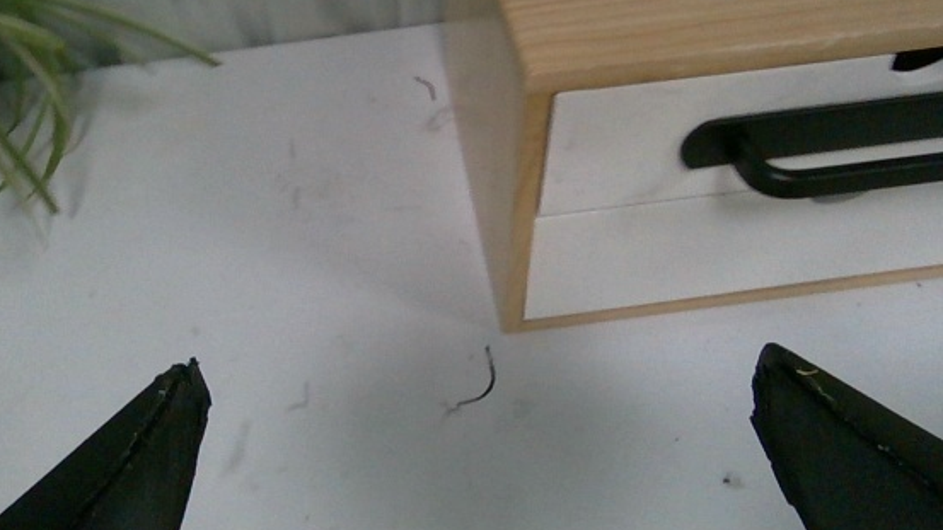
[INFO] TCP approach distance the drawer seen at (619, 140) (mm): 173
[INFO] side shift to align with the drawer seen at (619, 140) (mm; count right as positive): +81
